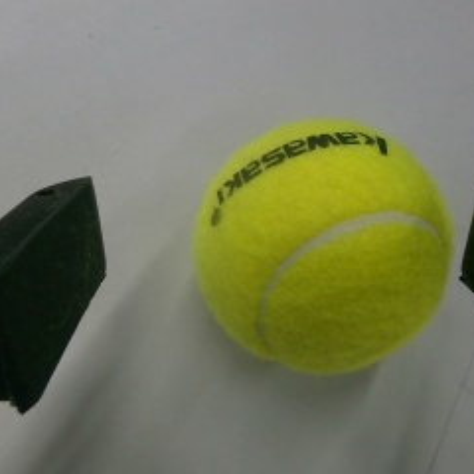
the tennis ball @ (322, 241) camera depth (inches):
3
